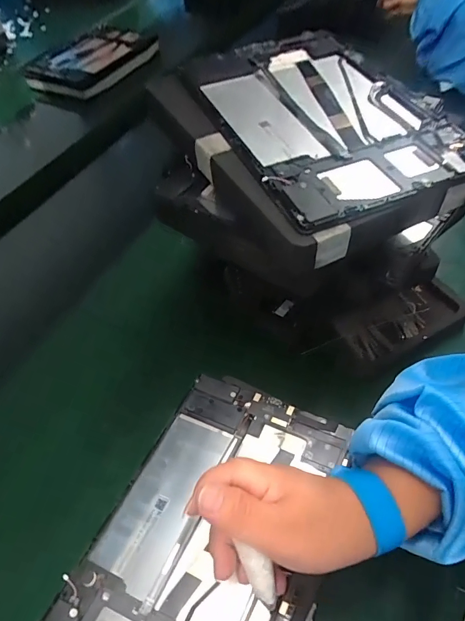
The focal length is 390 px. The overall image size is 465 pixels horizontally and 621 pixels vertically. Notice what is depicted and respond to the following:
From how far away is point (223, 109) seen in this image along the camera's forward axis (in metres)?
0.35

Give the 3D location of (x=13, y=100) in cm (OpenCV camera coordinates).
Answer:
(-49.1, -43.2, 109.3)

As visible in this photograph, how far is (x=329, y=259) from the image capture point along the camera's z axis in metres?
0.26

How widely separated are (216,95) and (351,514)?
0.33 metres

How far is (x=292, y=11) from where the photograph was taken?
3.692 ft

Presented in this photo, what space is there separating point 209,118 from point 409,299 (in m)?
0.27

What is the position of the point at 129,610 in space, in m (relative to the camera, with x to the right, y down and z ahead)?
(-0.070, 0.201, 0.222)

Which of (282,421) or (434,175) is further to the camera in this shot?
(282,421)

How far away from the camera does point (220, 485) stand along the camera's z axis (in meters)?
0.20

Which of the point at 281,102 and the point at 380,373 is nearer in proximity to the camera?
the point at 281,102

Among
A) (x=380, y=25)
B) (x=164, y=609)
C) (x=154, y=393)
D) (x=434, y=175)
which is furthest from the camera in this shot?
(x=380, y=25)

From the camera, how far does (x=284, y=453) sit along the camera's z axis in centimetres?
29.4

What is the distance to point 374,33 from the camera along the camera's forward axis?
0.86 meters

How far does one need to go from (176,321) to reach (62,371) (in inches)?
6.01

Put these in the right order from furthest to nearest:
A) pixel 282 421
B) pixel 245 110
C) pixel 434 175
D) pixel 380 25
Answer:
pixel 380 25, pixel 245 110, pixel 282 421, pixel 434 175

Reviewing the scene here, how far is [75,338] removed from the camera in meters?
0.48

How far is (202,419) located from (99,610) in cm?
15.6

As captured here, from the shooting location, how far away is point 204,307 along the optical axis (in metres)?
0.45

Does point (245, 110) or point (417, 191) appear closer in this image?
point (417, 191)

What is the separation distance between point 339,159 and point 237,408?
0.638 ft

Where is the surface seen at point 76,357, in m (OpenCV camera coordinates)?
(-0.185, 0.069, 0.484)

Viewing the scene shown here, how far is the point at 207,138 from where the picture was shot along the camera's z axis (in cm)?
33.1

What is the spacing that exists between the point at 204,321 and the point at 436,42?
698mm
